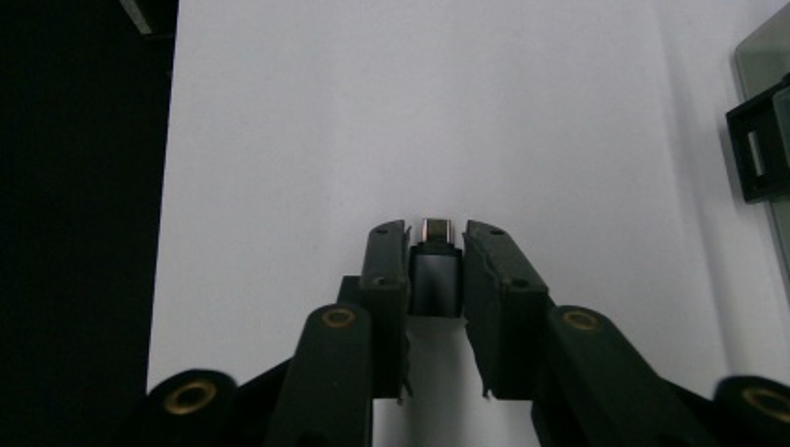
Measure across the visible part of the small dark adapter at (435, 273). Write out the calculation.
Actual size ≈ 2.2 cm
Opposite edges: (435, 220), (435, 315)
Size in pixels = 315 − 220 = 95 px
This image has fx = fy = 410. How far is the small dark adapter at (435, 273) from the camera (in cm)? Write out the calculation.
Distance = focal length × actual size / size in pixels = 410 × 2.2 / 95 = 9.5 cm
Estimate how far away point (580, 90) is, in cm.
12.5
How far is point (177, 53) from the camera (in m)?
0.130
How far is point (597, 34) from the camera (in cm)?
12.9
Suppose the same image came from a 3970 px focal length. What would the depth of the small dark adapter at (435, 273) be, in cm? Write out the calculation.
Distance = focal length × actual size / size in pixels = 3970 × 2.2 / 95 = 91.9 cm
